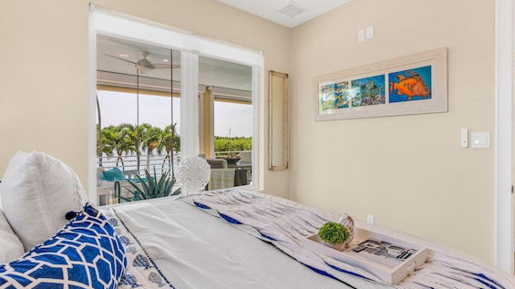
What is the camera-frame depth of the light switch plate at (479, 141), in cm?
204.2
